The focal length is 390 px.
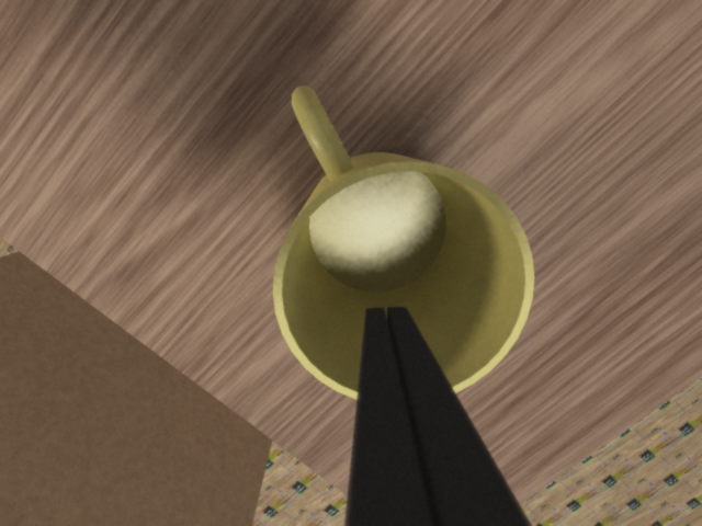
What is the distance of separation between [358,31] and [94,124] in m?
0.157

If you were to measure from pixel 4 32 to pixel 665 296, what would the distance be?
0.422m

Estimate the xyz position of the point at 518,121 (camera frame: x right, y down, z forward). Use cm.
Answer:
(9.7, -8.2, 22.4)

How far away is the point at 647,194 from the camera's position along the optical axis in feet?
0.779

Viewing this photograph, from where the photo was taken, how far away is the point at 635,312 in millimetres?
261

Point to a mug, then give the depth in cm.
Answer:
[398, 261], 24.4 cm

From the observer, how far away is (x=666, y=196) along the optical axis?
0.238m

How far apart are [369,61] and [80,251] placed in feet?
0.686

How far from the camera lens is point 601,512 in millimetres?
1454

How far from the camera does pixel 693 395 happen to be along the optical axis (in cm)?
130.4

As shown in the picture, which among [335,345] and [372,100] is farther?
[372,100]

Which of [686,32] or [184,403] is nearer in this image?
[686,32]

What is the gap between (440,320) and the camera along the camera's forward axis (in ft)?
0.619

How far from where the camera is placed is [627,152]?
0.230 m

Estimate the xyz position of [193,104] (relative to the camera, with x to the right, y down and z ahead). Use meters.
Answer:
(-0.089, -0.089, 0.218)

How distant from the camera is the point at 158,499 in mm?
544

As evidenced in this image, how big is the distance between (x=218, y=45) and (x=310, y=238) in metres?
0.116

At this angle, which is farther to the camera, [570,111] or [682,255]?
[682,255]
